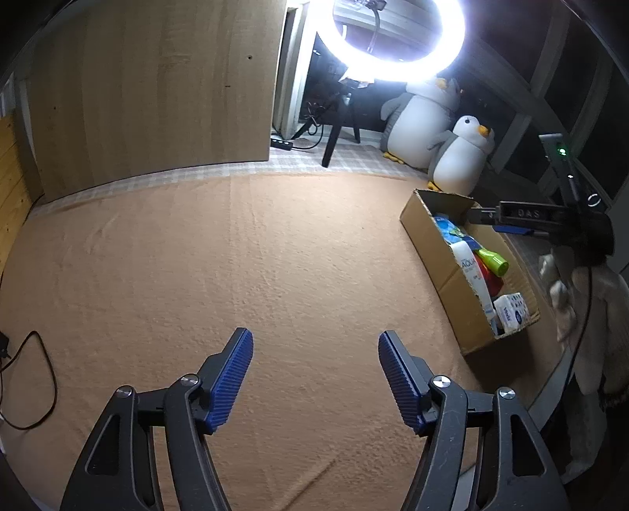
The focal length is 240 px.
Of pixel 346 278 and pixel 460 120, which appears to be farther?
pixel 460 120

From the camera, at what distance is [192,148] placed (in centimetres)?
37.0

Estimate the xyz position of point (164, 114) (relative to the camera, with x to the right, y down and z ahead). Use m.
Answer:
(-0.269, -0.272, 0.302)

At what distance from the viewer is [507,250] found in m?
0.334

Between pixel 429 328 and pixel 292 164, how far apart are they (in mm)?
380

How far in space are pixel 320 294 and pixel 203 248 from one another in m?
0.162

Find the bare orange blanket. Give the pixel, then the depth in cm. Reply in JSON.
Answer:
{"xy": [236, 256], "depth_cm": 29.4}

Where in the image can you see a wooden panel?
(157, 87)

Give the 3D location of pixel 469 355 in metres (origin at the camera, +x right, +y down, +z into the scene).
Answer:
(0.211, 0.120, 0.268)

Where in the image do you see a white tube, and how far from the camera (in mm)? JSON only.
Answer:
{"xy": [472, 271], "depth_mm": 273}

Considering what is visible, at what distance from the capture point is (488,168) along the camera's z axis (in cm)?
78.7

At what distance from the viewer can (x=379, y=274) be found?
12.60 inches

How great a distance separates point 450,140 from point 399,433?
0.541 metres

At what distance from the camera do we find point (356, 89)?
1.293 ft

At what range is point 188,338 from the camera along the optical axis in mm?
222

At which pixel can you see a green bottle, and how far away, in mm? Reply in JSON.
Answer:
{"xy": [493, 261], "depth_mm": 284}

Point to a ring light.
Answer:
(397,39)

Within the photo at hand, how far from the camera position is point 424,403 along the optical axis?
0.209ft

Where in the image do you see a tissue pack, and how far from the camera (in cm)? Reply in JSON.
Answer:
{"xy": [511, 311], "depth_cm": 25.1}

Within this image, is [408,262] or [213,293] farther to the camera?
[408,262]

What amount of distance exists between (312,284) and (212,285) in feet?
0.391

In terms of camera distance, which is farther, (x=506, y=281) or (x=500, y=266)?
(x=506, y=281)

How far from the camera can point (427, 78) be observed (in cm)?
38.3
